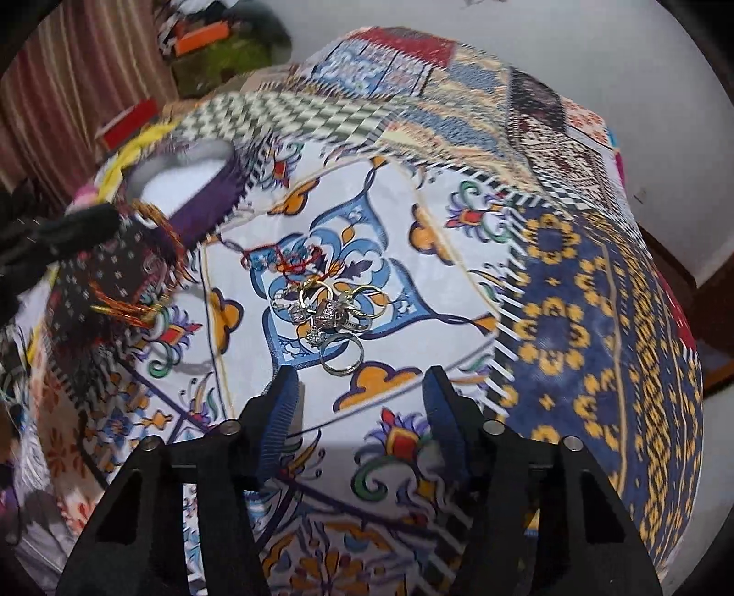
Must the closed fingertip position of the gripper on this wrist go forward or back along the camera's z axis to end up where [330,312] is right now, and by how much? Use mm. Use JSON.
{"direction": "forward", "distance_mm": 23}

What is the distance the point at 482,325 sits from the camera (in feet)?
0.436

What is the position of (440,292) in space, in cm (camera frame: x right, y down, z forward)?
(4.5, -0.6, 15.0)

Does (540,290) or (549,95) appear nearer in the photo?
(540,290)

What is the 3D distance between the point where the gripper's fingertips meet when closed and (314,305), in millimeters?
50

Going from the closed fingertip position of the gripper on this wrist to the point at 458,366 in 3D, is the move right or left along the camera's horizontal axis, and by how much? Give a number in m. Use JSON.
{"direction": "right", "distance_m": 0.045}

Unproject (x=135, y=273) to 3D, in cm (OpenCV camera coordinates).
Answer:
(-16.2, -2.2, 16.0)

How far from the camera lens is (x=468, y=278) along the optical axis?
0.151m

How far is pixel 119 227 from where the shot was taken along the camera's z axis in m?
0.181

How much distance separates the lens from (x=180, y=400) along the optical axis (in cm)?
12.1

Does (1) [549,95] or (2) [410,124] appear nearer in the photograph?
(2) [410,124]

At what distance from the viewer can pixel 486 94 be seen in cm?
40.8

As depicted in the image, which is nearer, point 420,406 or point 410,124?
point 420,406

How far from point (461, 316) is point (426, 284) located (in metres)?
0.027

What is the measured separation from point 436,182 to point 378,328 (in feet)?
0.331

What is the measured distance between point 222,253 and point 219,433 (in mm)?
130

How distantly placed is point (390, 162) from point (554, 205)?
0.128 m

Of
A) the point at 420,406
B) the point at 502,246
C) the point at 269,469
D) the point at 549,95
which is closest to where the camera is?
the point at 269,469

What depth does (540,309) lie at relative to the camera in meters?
0.125

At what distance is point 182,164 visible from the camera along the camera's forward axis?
18.4cm

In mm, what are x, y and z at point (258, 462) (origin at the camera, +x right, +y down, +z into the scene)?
(-27, 45, 67)

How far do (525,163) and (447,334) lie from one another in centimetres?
31.9

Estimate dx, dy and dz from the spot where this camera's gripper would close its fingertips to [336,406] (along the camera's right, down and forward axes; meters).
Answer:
(-0.010, 0.010, -0.007)

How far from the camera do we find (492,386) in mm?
110

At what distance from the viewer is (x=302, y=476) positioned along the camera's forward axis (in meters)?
0.102

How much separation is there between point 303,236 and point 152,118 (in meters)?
1.218

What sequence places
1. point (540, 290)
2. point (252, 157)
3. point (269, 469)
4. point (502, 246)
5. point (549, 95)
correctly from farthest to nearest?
point (549, 95)
point (252, 157)
point (502, 246)
point (540, 290)
point (269, 469)
